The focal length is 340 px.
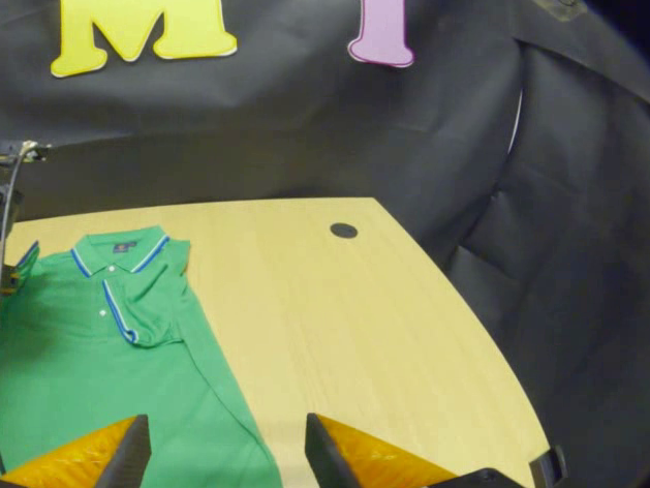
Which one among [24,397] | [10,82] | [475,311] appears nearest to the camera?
[24,397]

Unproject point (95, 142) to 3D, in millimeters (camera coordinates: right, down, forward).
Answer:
(-420, -244, 501)

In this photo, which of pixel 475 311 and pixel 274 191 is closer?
pixel 274 191

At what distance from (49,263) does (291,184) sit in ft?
1.732

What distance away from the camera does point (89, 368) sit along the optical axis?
284 millimetres

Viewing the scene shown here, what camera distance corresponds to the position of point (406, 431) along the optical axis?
302 mm

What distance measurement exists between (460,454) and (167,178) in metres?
0.720

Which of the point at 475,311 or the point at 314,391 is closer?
the point at 314,391

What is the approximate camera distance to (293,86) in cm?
56.9

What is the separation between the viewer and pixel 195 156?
1.985 ft

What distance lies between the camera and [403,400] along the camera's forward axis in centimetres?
33.8

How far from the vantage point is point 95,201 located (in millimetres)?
578

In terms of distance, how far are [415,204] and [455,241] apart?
20.9cm

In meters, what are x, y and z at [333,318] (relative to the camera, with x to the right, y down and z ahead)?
(0.014, 0.113, 0.440)

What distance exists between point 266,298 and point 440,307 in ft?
0.898

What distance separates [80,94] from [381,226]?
669 millimetres

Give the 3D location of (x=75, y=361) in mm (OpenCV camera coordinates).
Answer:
(-288, 157, 286)

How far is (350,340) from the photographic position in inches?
16.10

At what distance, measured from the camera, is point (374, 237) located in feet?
2.144

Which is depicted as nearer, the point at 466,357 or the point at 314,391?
the point at 314,391

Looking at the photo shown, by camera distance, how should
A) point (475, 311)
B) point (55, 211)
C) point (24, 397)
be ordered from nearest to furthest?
point (24, 397)
point (55, 211)
point (475, 311)

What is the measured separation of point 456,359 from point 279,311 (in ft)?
0.852

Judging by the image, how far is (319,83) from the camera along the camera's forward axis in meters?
0.578
